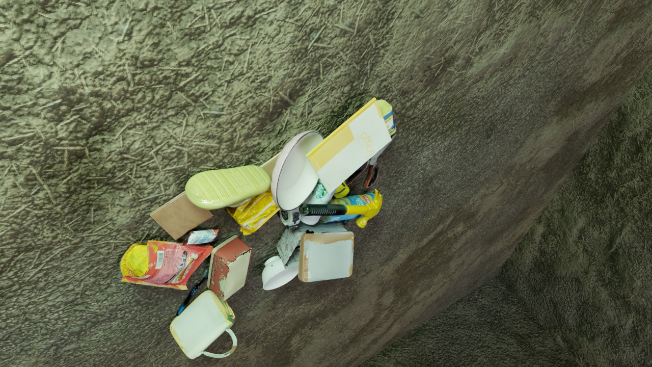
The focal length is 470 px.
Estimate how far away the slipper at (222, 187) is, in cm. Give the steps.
Edges: (185, 193), (270, 179)
True size across the view ~ 18.1 cm
Size in the image = sqrt((270 - 185)**2 + (193 - 179)**2) = 86 px
Distance = focal length * true size / size in the image = 470 * 18.1 / 86 = 98.9 cm
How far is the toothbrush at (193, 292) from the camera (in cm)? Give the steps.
Edges: (208, 269), (176, 316)
True size across the view ~ 15.0 cm
Size in the image = sqrt((208 - 176)**2 + (316 - 269)**2) = 57 px
Distance = focal length * true size / size in the image = 470 * 15.0 / 57 = 123.7 cm
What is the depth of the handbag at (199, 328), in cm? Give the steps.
Edges: (207, 289), (208, 356)
True size across the view ~ 18.1 cm
Size in the image = sqrt((208 - 207)**2 + (356 - 289)**2) = 67 px
Distance = focal length * true size / size in the image = 470 * 18.1 / 67 = 127.0 cm
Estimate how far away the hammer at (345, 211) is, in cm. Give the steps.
Edges: (300, 217), (382, 200)
True size across the view ~ 21.9 cm
Size in the image = sqrt((382 - 300)**2 + (217 - 200)**2) = 84 px
Distance = focal length * true size / size in the image = 470 * 21.9 / 84 = 122.5 cm
